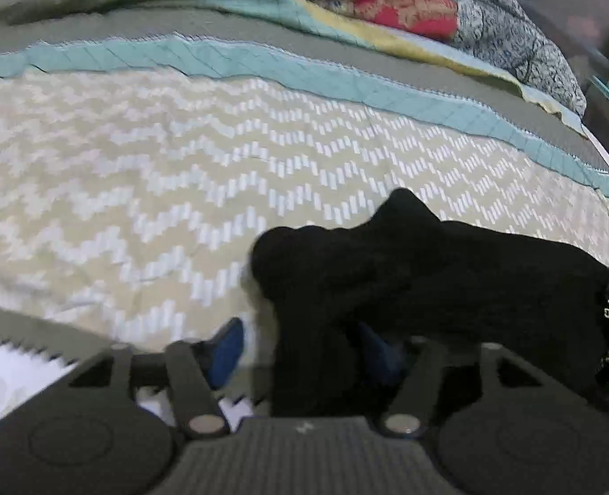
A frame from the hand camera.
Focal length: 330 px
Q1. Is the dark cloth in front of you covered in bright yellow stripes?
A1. No, the dark cloth is plain black with no yellow stripes.

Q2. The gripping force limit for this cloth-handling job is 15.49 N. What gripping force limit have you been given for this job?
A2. 15.49 N

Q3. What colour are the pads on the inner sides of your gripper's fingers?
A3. Blue

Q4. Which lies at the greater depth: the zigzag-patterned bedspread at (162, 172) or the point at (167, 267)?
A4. zigzag-patterned bedspread at (162, 172)

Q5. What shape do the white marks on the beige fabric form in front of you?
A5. Zigzag lines

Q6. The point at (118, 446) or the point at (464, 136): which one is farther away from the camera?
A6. point at (464, 136)

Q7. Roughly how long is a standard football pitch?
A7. About 105 metres

